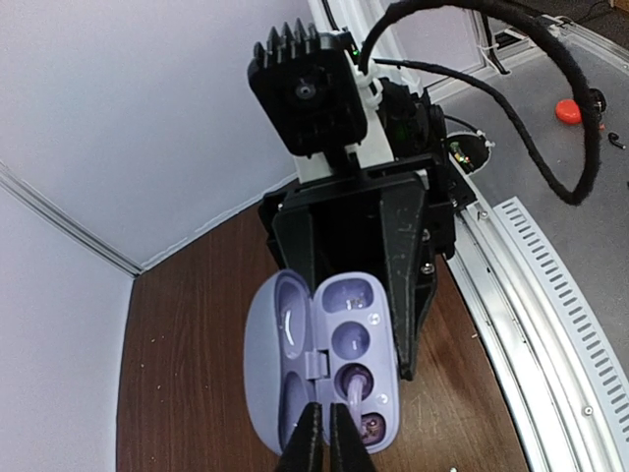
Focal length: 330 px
**In the wrist camera's image, what's the vertical gap between the purple case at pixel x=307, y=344 and the gripper's pointing direction?**
Up: 1.1 cm

**State the lateral offset of the purple case with respect to the gripper tips.**
Left: 0.7 cm

**What distance along the pointing axis separates the jaws from the purple case?**
2.3 cm

